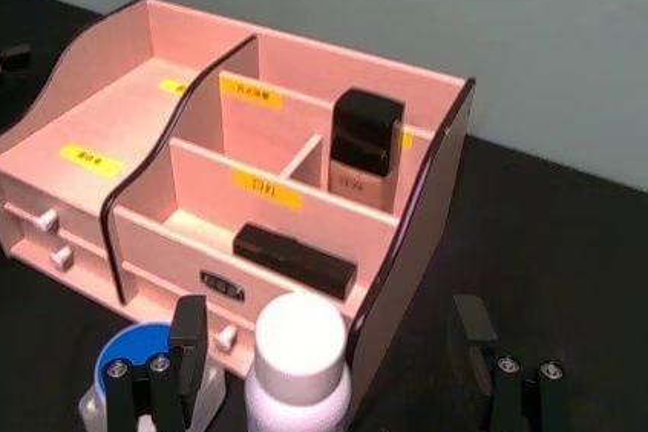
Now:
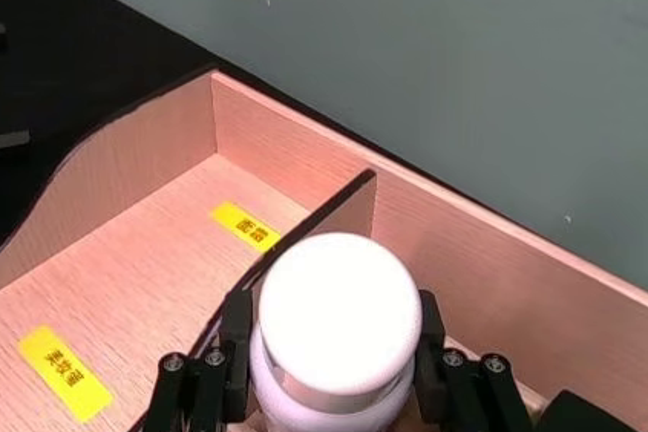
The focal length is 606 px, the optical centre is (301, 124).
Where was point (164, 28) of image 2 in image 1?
[80, 8]
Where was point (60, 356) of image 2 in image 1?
[85, 154]
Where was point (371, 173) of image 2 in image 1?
[254, 36]
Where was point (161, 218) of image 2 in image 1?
[126, 91]
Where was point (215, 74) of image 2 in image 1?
[149, 0]
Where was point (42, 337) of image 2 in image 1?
[71, 148]
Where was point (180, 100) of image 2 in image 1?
[129, 16]
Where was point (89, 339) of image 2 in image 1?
[100, 145]
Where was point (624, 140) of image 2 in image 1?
[407, 25]
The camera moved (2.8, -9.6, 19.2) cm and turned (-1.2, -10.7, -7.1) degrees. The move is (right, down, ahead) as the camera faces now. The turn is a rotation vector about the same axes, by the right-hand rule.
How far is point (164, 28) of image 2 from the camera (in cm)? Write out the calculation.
In image 1: (80, 8)
Lens distortion: small
Without the rotation = (80, 8) rotated by (1.2, 10.7, 7.1) degrees = (216, -18)
Parallax in x = 216 − 164 = 52 px
Pixels from centre = 216 − 301 = -85 px
Depth = (focal length × move right − pixels from centre × move ahead) / parallax = (606 × 2.8 − (-85) × 19.2) / 52 = (1696.8 − (-1632)) / 52 = 3328.8 / 52 = 64.0 cm
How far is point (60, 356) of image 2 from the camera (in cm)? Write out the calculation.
In image 1: (85, 154)
Lens distortion: small
Without the rotation = (85, 154) rotated by (1.2, 10.7, 7.1) degrees = (205, 121)
Parallax in y = 121 − 356 = -235 px
Pixels from centre = 121 − 124 = -3 px
Depth = (focal length × move down − pixels from centre × move ahead) / parallax = (606 × (-9.6) − (-3) × 19.2) / (-235) = (-5817.6 − (-57.6)) / (-235) = -5760 / (-235) = 24.5 cm
